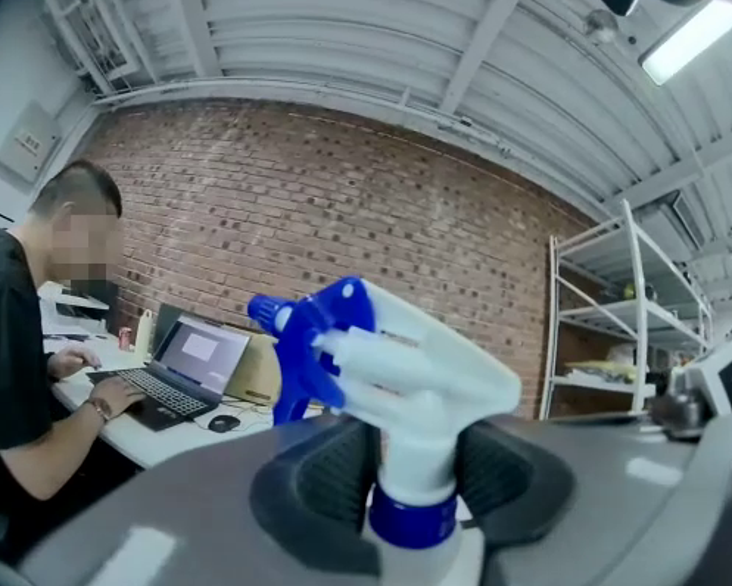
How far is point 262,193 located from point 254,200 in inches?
2.46

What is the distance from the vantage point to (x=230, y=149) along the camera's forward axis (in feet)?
3.865

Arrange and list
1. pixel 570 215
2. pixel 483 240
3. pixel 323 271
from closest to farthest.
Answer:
pixel 323 271, pixel 483 240, pixel 570 215

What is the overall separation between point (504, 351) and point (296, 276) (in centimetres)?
118.8

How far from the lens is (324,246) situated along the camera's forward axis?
1112 mm

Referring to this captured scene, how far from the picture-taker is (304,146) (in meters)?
1.215

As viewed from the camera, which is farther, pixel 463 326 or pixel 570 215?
pixel 570 215

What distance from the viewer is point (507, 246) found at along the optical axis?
47.68 inches

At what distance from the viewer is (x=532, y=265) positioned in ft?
3.953

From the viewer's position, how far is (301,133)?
123.4 cm

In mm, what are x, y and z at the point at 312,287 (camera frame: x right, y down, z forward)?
(-255, -25, 1072)

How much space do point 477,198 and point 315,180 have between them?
1002 millimetres

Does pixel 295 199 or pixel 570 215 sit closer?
pixel 295 199

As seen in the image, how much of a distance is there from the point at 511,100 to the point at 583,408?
233.7 cm

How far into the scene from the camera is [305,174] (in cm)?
118.0

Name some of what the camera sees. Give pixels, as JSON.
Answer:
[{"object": "white spray bottle", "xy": [410, 392]}]

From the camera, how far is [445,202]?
4.013 ft

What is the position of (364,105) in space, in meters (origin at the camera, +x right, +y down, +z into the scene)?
(-0.051, -1.234, 1.221)
